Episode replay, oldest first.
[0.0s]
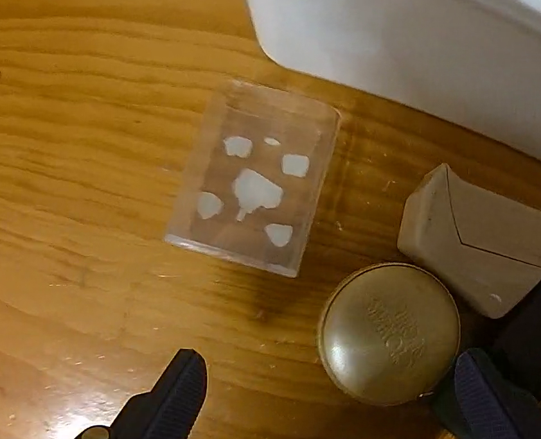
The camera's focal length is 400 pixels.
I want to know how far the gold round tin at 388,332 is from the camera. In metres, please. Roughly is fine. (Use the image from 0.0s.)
Approximately 0.13 m.

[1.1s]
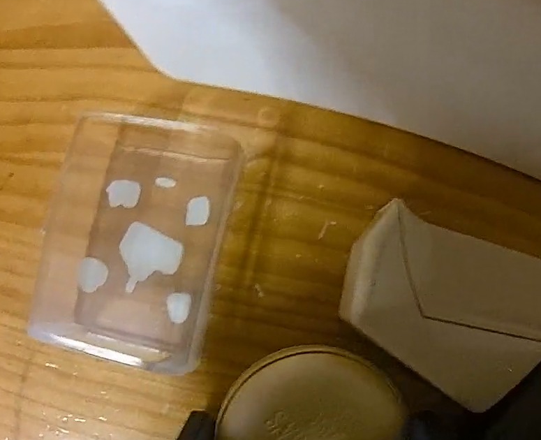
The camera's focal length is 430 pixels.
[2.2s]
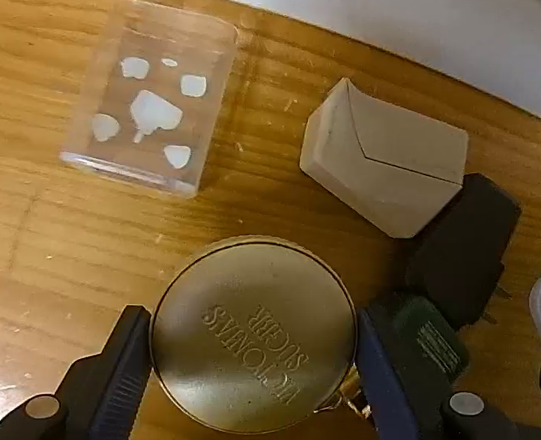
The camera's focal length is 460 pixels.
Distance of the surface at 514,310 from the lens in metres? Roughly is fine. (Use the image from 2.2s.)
Somewhere near 0.19 m.

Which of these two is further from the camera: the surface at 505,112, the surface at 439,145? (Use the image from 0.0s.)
The surface at 439,145 lies farther out.

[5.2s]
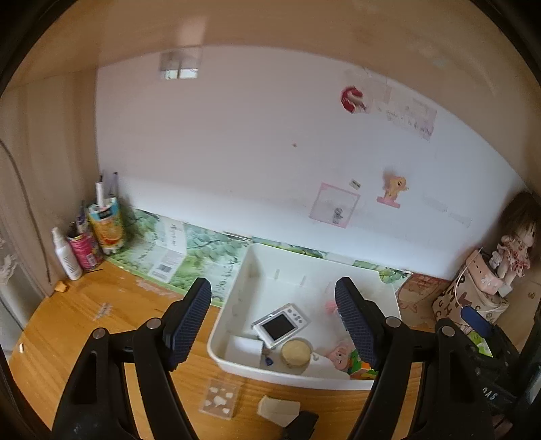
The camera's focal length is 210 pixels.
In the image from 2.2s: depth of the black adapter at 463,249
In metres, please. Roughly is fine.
It's about 0.16 m away.

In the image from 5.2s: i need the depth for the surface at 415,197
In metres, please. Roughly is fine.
The depth is 0.30 m.

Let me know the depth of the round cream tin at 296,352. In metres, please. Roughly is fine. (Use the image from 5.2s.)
0.30 m or so.

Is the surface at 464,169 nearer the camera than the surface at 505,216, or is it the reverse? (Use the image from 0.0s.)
The surface at 505,216 is closer to the camera.

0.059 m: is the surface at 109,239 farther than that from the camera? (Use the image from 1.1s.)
Yep.

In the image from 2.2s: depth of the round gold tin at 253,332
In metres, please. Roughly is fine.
0.11 m from the camera.

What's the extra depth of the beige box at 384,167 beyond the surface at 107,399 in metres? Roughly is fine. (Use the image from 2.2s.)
The gap is 0.08 m.

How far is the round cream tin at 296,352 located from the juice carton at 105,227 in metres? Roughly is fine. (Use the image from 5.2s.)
The distance is about 0.45 m.

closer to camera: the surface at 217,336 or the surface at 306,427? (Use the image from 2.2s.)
Should be the surface at 217,336.

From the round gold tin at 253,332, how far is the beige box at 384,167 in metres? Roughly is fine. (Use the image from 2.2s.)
They're about 0.08 m apart.

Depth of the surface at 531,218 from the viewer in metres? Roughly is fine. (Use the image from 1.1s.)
The surface at 531,218 sits about 0.12 m away.

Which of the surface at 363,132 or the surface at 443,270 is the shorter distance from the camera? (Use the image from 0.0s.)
It's the surface at 443,270.

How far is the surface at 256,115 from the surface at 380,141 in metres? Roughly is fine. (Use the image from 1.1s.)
Close to 0.04 m.

